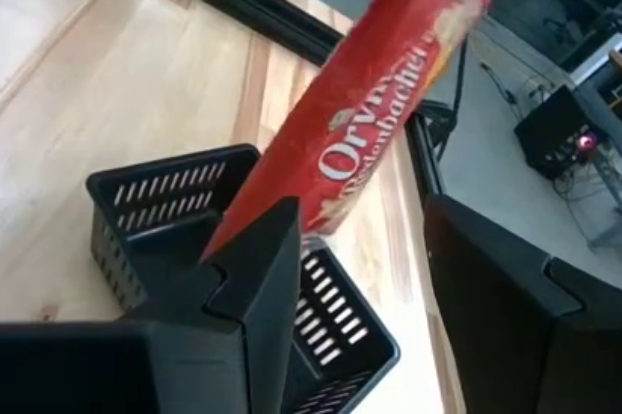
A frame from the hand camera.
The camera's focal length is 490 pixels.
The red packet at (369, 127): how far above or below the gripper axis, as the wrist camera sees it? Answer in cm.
Up: 0.7 cm
